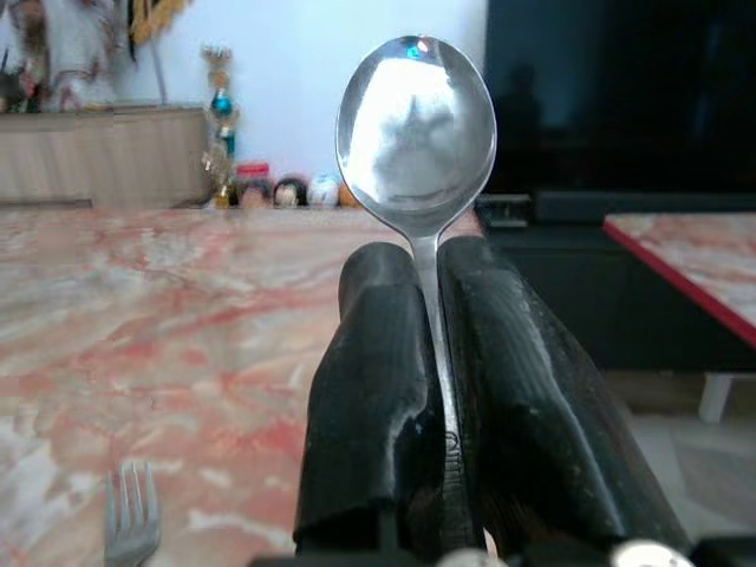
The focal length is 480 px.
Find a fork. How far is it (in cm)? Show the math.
Position in the image: (132, 536)
Edge pixels: (106, 515), (160, 515)
Size in the image = 160 − 106 = 54 px
True size ≈ 2.7 cm
Distance from the camera = focal length × true size / size in the image = 480 × 2.7 / 54 = 24.0 cm
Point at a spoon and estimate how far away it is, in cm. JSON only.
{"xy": [416, 123], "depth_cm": 11.5}
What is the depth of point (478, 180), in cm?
11.6
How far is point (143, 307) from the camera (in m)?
0.489
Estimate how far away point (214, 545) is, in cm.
22.6
